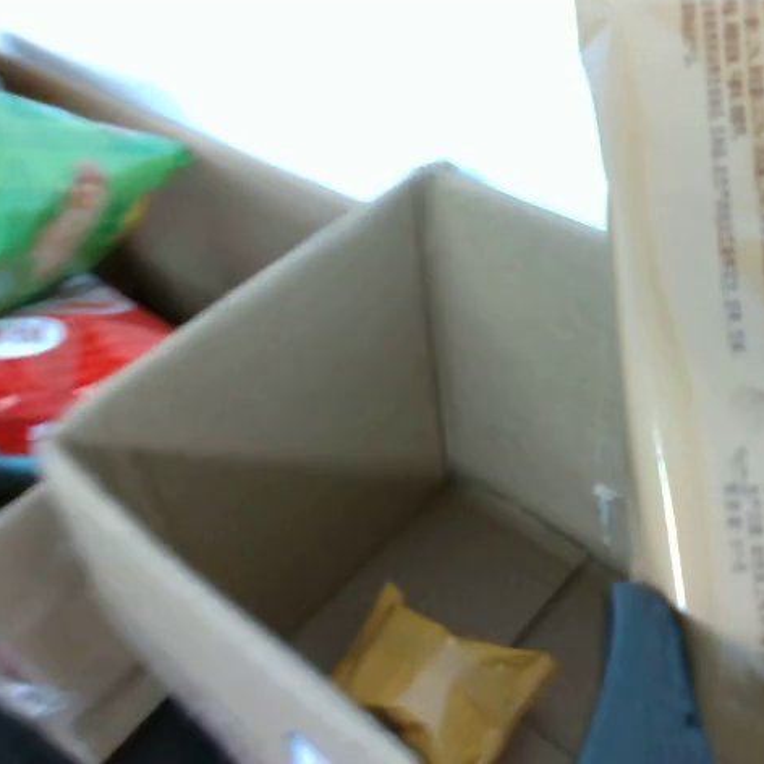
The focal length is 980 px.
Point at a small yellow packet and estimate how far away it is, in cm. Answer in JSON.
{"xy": [442, 688], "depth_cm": 41.6}
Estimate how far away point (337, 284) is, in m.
0.362
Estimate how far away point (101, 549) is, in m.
0.286
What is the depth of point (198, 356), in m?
0.321
